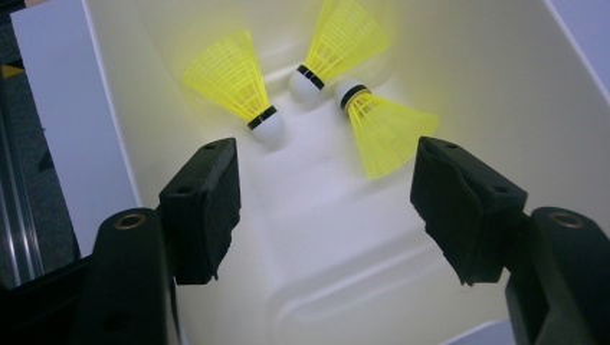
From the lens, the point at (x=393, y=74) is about 0.27 meters away.
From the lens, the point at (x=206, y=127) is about 0.26 meters away.
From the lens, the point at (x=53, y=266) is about 0.88 meters away.
